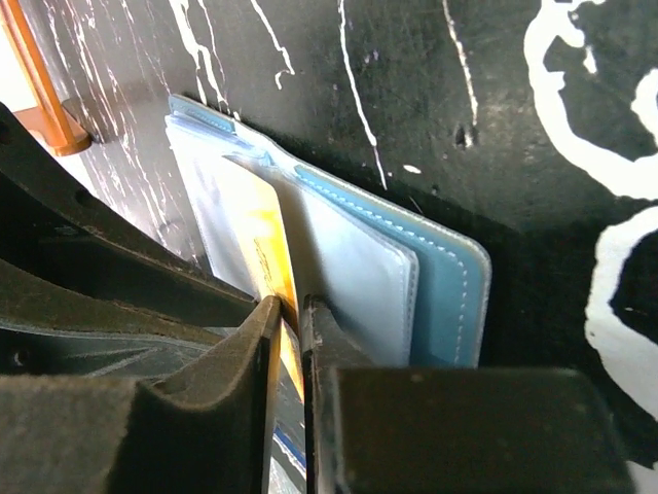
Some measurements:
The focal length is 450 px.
As seen in the photo, which lies farther from the camera: the spot at pixel [467, 323] or the spot at pixel [610, 180]? -> The spot at pixel [467, 323].
The spot at pixel [623, 399] — depth? Measure in cm. No need to be exact. -> 7 centimetres.
Give the depth of the spot at pixel [205, 199] relative to the camera. Measure in cm. No need to be exact. -> 18 centimetres.
What's the distance to the spot at pixel [496, 347] from the camera position? Measure in cm. No need to be exact. -> 9 centimetres.
The spot at pixel [28, 323] or the spot at pixel [207, 391]: which one is farther away from the camera? -> The spot at pixel [28, 323].
How far is the spot at pixel [610, 180] located from the spot at pixel [467, 323]? Measure in cm. No need to be exact. -> 4 centimetres.
